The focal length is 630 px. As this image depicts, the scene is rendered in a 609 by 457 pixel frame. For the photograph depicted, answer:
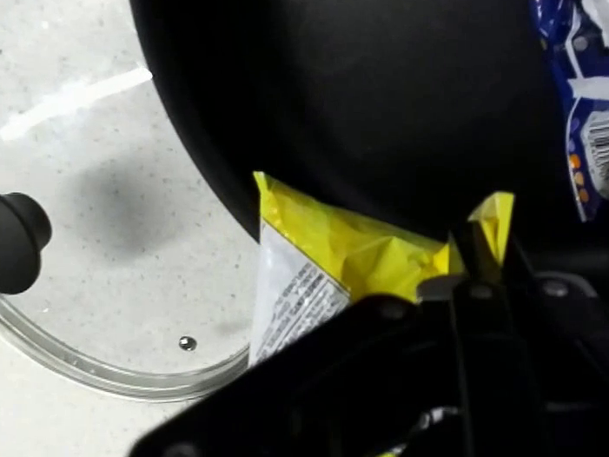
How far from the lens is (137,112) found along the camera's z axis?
0.333 metres

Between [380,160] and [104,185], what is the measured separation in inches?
6.60

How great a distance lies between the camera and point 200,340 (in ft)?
1.283

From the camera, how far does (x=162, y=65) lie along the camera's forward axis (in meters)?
0.242

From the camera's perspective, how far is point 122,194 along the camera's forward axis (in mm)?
362

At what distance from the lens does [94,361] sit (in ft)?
1.448

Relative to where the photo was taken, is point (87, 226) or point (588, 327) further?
point (87, 226)

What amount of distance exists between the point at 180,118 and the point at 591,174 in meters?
0.153

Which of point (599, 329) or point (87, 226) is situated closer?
point (599, 329)

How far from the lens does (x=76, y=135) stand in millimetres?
357

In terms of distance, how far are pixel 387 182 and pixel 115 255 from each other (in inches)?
7.27

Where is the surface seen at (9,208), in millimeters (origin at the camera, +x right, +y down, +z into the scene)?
(-133, -10, 304)

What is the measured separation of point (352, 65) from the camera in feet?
0.878

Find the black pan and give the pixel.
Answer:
[361, 63]

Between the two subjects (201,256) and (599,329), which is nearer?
(599,329)

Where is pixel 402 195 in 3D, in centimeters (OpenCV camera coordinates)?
(4.4, -1.5, 28.2)

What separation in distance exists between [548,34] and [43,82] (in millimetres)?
261

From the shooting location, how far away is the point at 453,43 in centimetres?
24.7
